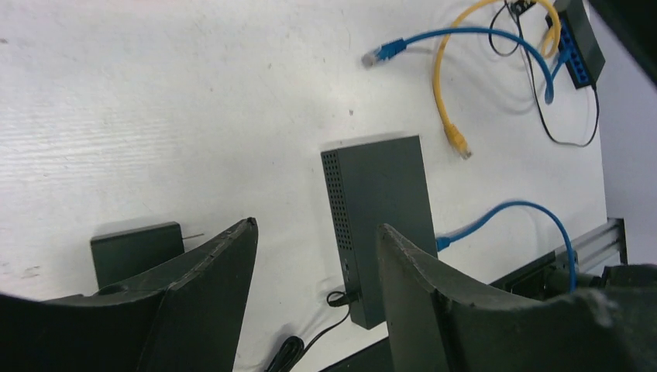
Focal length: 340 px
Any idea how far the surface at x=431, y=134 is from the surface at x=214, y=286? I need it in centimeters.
Close to 32.5 cm.
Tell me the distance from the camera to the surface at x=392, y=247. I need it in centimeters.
That's 11.0 cm.
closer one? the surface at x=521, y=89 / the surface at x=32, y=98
The surface at x=32, y=98, I think.
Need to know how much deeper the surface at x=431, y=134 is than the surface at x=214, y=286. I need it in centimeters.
Approximately 27.4 cm.
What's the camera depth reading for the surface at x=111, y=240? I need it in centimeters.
That's 19.2 cm.
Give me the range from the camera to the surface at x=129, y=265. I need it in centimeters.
19.6 cm, roughly.
